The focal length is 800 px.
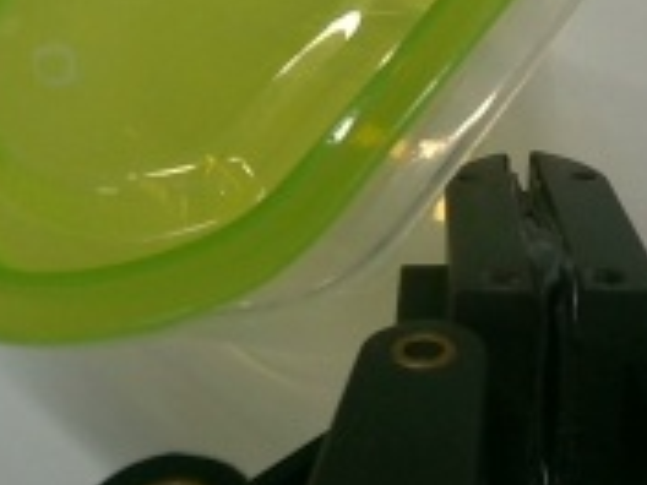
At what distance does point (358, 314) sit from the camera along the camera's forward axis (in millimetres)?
141

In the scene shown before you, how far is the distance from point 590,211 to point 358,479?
4.7 centimetres

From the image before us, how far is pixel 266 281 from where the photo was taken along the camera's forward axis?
14.8cm

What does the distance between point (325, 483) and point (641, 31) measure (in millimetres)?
118

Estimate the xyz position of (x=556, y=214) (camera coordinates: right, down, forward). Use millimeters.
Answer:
(27, -3, 91)

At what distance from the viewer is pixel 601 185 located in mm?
99

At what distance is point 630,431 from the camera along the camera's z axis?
7.6 cm

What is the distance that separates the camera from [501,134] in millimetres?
143

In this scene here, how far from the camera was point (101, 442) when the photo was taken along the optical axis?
0.16 meters

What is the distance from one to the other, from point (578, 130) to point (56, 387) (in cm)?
11.4

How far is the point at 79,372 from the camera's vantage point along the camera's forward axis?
0.554 feet

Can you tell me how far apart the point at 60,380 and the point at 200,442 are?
0.04m

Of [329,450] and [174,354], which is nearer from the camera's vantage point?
[329,450]

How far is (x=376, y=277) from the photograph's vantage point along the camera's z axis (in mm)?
144

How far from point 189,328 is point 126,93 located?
0.06m

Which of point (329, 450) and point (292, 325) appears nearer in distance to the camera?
point (329, 450)

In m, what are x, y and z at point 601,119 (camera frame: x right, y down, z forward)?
(0.051, -0.023, 0.141)

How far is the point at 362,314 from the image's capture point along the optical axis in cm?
14.0

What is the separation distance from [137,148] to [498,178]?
0.10 meters

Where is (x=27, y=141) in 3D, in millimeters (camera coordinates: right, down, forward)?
(-66, -23, 191)
